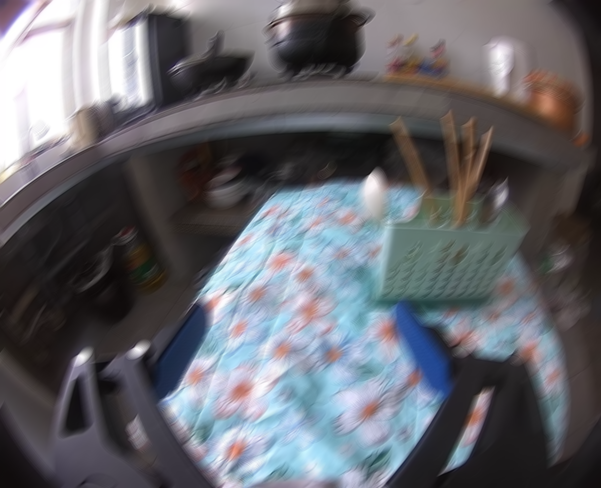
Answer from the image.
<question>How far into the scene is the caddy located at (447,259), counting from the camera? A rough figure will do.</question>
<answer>22 centimeters</answer>
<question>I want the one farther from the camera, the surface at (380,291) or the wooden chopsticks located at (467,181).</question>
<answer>the surface at (380,291)</answer>
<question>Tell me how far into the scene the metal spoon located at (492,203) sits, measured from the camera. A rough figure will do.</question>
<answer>18 centimeters</answer>
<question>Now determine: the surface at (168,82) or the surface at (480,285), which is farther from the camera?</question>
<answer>the surface at (168,82)</answer>
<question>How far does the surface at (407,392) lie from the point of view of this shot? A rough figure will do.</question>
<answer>18 centimeters</answer>
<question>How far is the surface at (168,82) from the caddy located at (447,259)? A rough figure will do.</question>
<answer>123 centimeters</answer>
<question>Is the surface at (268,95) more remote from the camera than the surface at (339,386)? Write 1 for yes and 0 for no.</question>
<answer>1</answer>
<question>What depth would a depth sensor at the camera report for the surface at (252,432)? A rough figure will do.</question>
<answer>17 centimeters</answer>
